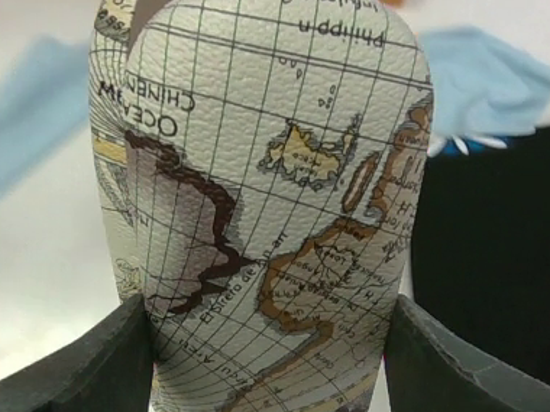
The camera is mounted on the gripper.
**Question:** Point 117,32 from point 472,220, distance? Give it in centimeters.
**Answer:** 34.6

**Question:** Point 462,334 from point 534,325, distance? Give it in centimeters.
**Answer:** 5.3

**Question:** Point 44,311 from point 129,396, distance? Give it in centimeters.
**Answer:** 30.6

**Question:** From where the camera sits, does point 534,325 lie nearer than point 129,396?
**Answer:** No

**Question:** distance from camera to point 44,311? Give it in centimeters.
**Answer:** 38.9

